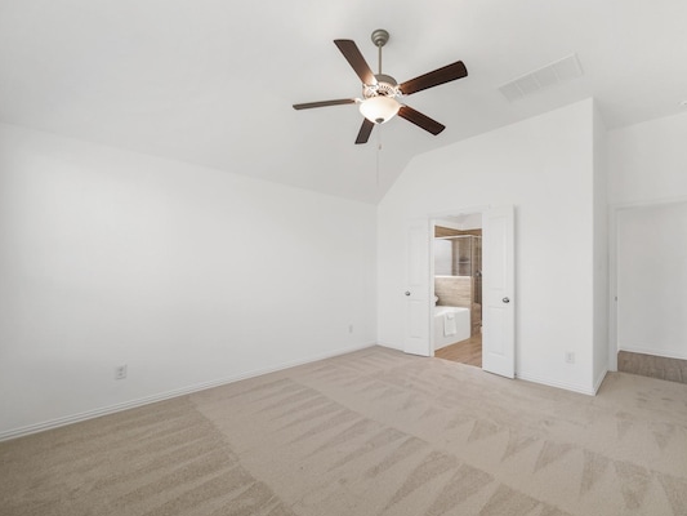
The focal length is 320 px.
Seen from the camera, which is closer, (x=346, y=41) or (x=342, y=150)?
(x=346, y=41)

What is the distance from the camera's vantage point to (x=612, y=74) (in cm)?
272

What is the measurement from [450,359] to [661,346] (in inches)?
121

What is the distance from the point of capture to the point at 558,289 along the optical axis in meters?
3.38

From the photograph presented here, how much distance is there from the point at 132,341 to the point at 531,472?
3567mm

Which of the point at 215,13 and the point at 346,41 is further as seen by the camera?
the point at 215,13

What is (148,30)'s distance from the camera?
229 centimetres

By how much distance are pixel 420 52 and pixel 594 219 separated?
97.6 inches

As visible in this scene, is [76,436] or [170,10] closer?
[170,10]

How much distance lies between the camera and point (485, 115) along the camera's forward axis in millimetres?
3598

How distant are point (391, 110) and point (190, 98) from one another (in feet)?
6.26

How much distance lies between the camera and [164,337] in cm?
344

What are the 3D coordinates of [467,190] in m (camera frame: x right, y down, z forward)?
(1.70, -0.92, 4.25)

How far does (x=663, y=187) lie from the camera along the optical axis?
11.3 feet

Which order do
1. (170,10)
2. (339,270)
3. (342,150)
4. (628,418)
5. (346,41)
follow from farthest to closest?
(339,270) → (342,150) → (628,418) → (170,10) → (346,41)

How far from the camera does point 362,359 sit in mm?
4621

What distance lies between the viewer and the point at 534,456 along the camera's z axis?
2.15 m

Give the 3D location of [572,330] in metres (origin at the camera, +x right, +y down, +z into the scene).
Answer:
(2.48, 0.79, 3.26)

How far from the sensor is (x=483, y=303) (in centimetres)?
398

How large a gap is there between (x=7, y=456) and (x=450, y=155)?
5260mm

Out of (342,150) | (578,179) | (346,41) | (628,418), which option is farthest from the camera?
(342,150)

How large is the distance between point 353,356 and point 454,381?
1.61 metres

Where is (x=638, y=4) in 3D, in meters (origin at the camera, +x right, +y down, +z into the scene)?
(1.95, -1.67, 1.99)
